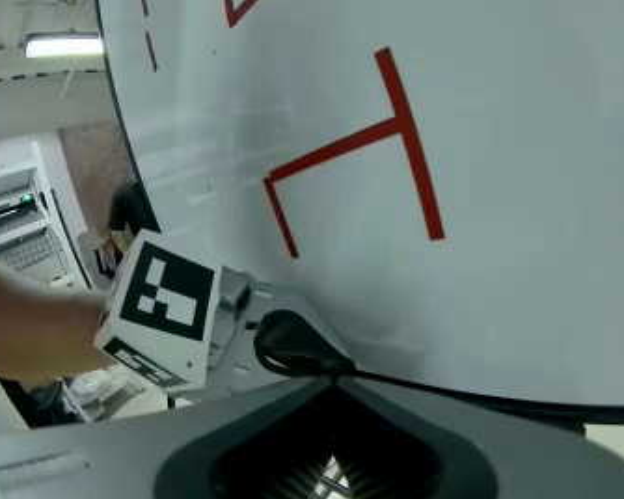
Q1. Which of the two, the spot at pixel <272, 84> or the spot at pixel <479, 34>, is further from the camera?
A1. spot at pixel <272, 84>

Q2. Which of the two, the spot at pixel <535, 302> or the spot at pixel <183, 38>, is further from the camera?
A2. spot at pixel <183, 38>

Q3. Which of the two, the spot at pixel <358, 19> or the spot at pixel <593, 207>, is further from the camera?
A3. spot at pixel <358, 19>

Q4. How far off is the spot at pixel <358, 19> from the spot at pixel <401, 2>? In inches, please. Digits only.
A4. 1.2

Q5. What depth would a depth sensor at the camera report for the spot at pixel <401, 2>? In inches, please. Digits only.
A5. 4.7

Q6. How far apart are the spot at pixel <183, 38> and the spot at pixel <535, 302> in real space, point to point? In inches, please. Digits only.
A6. 15.9

